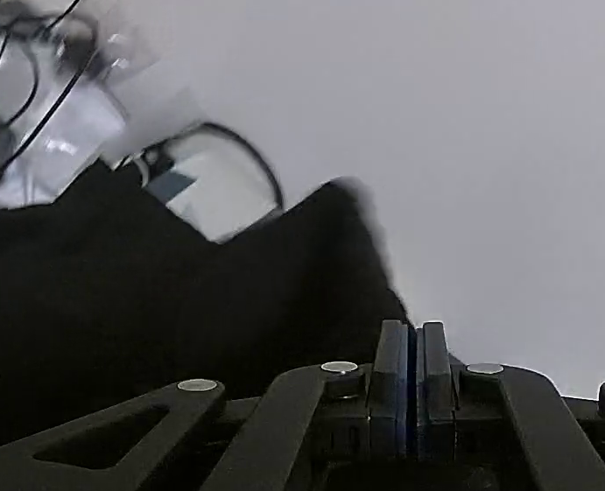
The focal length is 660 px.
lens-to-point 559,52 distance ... 467mm
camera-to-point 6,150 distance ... 496mm
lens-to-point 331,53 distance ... 549mm
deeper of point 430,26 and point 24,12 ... point 24,12
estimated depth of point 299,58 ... 562mm
